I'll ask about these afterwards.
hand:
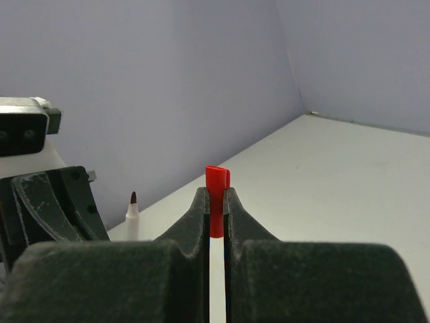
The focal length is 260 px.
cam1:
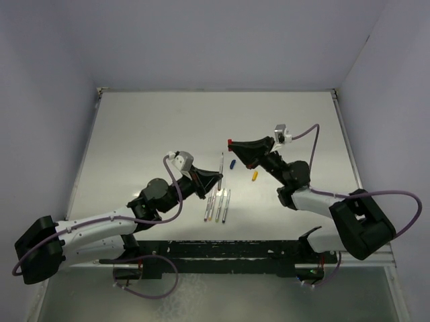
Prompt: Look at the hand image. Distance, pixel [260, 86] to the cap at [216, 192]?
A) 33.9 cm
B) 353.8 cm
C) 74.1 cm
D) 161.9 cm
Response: C) 74.1 cm

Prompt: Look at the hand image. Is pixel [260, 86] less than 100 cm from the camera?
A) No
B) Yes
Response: B) Yes

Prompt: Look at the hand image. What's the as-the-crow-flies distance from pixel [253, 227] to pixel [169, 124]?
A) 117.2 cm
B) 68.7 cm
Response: B) 68.7 cm

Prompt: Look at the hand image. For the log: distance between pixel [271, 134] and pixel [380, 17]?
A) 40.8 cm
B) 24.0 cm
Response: A) 40.8 cm

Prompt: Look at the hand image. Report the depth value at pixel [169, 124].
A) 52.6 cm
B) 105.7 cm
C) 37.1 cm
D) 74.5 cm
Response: D) 74.5 cm

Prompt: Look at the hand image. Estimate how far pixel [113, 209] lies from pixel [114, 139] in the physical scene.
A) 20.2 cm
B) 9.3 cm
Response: A) 20.2 cm

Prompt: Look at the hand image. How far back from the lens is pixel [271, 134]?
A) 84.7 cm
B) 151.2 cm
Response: A) 84.7 cm

